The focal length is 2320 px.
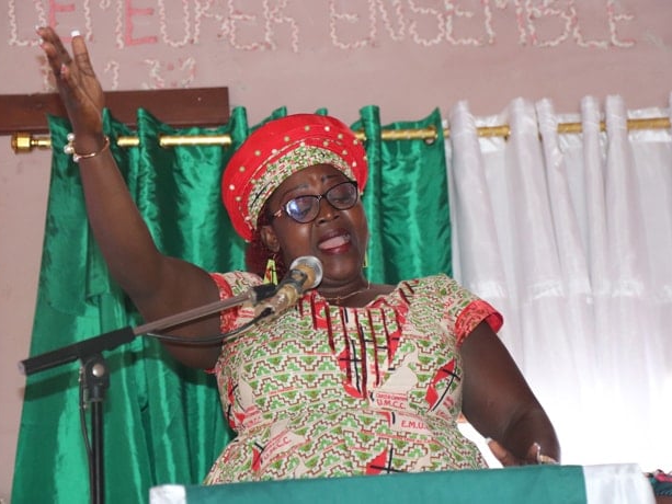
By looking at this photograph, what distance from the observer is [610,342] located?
5.49 metres

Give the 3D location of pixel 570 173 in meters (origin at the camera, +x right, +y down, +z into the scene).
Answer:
(0.59, -0.20, 5.87)

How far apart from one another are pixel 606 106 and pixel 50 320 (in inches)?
61.3

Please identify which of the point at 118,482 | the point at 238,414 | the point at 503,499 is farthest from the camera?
the point at 118,482

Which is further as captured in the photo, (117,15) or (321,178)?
(117,15)

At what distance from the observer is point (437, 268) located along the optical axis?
18.3 feet

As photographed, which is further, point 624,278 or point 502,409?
point 624,278

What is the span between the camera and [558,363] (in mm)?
5391

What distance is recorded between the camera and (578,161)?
232 inches

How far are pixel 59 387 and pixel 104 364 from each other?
2063 millimetres

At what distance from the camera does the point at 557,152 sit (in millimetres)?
5763

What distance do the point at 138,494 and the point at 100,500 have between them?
1990 millimetres

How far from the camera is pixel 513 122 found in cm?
579

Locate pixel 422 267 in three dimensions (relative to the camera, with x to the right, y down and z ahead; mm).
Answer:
(209, 38, 5591)

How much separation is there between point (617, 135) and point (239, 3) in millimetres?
1105

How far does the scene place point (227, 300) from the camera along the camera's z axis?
3.35 metres

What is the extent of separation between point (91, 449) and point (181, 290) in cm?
121

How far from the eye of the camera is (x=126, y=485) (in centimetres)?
504

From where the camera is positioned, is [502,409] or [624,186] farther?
[624,186]

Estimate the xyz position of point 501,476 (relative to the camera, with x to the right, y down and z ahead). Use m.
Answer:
(0.21, 0.28, 2.90)

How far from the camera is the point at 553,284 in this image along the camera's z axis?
18.1 ft

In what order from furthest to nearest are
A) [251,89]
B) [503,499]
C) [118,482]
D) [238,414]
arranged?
[251,89]
[118,482]
[238,414]
[503,499]

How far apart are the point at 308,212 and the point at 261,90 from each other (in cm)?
155
